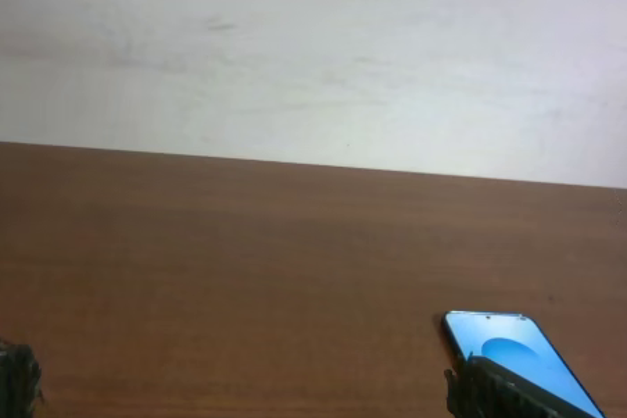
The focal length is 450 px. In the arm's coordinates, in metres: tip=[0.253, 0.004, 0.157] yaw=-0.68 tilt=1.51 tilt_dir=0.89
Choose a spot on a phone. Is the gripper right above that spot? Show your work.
Phone: at (497, 335)
Spot straight below the gripper: below the picture
Offset right in the picture ≈ 0.200 m
Offset up in the picture ≈ 0.193 m
Picture right, in the arm's axes = (cos(yaw), sin(yaw)) = (cos(-0.68), sin(-0.68)) = (0.778, -0.629)
Picture up, in the arm's axes = (-sin(yaw), cos(yaw)) = (0.629, 0.778)
Move = offset right × picture right + offset up × picture up = 0.200 × (0.778, -0.629) + 0.193 × (0.629, 0.778) = (0.277, 0.024) m
New position = tip + move = (0.253, 0.004) + (0.277, 0.024) = (0.530, 0.028) m
Length of the move = √(0.277² + 0.024²) = 0.278 m
Lined up (within 0.02 m)? 0.278 ≥ 0.02, so no
